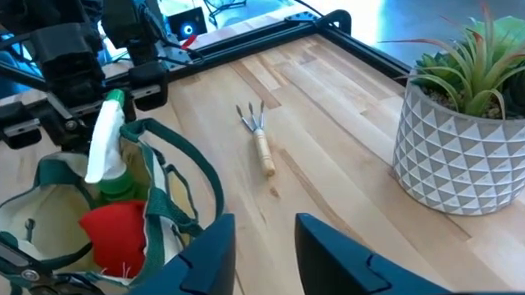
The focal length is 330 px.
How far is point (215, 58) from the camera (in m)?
0.656
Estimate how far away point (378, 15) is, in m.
2.612
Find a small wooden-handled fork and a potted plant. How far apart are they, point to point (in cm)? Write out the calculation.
Small wooden-handled fork: at (254, 125), depth ≈ 50.6 cm
Potted plant: at (478, 128), depth ≈ 26.3 cm
Gap across the image ≈ 17.7 cm
Depth gap = 50.6 − 26.3 = 24.3 cm
Total distance = √(gap across the image² + depth gap²) = √(17.7² + 24.3²) = 30.1 cm
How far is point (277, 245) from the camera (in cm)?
35.3
